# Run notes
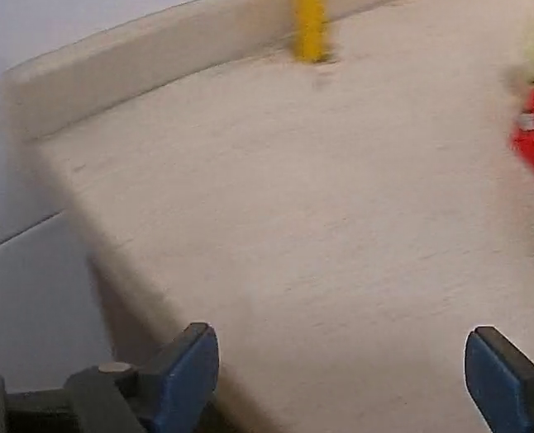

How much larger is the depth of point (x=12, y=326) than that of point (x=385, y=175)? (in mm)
approximately 85 mm
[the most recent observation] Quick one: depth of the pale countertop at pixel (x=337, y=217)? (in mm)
approximately 303 mm
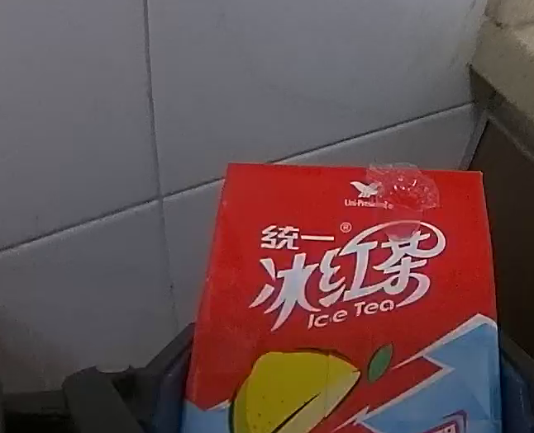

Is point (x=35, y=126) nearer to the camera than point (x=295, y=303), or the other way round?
point (x=295, y=303)
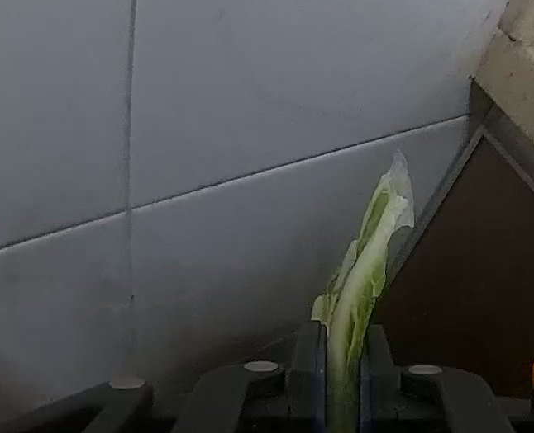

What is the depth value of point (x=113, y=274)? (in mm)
approximately 322 mm
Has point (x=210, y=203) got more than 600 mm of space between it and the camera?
no
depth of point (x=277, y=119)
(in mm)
approximately 284 mm
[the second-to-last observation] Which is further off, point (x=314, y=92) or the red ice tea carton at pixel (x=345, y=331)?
point (x=314, y=92)
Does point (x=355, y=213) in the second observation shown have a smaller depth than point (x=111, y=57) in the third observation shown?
yes
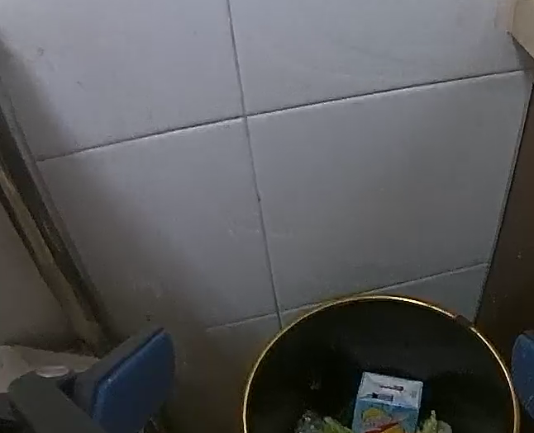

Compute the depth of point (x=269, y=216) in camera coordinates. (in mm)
approximately 503 mm
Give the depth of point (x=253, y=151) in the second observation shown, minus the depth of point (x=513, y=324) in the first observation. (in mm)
71 mm
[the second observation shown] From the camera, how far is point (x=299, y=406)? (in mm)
approximately 109 mm
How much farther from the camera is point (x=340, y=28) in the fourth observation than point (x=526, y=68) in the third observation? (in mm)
93 mm
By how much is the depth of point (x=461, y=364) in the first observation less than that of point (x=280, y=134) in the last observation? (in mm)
198 mm
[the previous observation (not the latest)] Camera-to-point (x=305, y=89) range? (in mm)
approximately 276 mm
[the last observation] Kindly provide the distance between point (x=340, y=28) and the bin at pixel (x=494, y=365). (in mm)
approximately 306 mm
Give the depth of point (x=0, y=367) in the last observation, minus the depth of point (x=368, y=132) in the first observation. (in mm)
116 mm
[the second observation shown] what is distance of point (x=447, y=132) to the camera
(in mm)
approximately 404 mm
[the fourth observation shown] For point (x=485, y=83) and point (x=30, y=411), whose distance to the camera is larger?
point (x=485, y=83)
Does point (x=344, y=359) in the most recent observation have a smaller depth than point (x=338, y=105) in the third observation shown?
no
